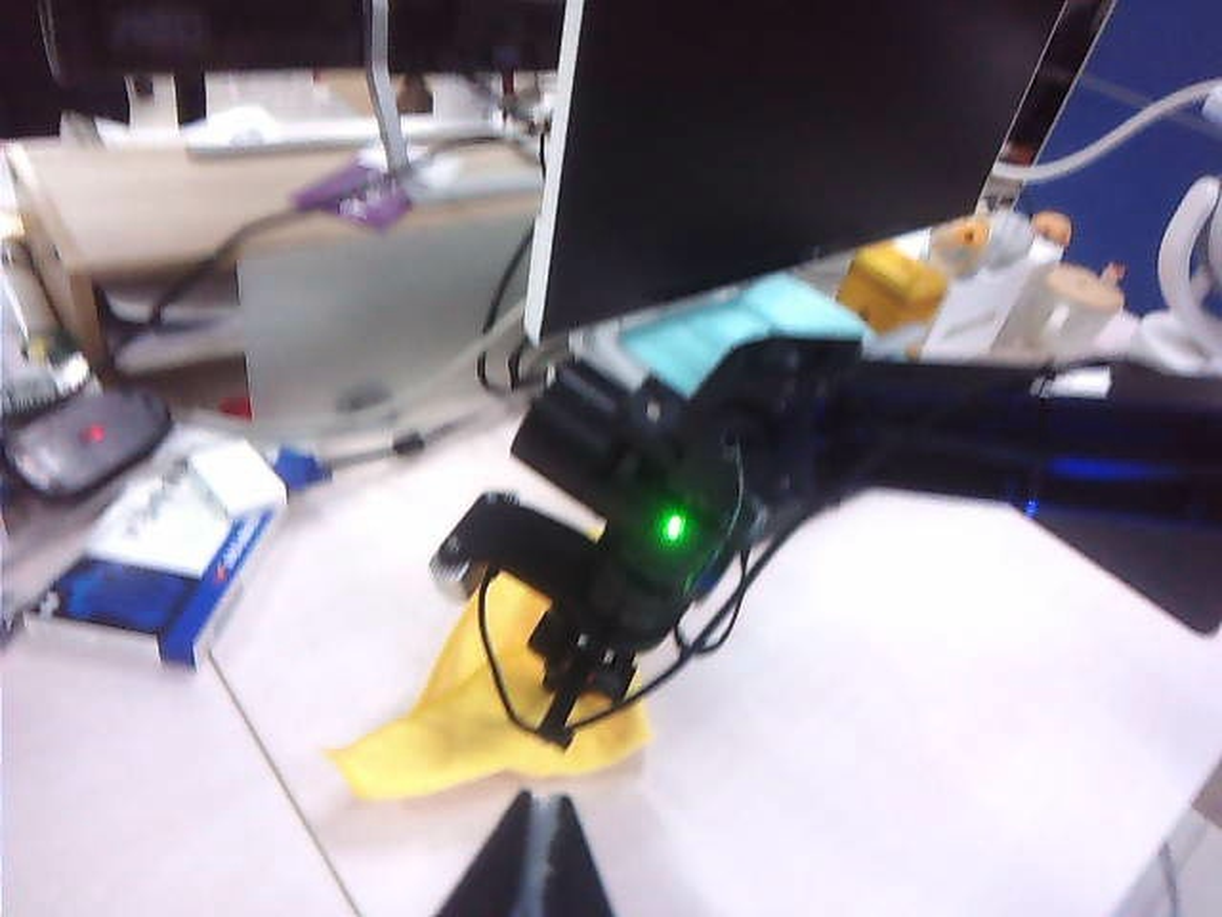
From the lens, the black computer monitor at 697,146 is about 0.518 m away.
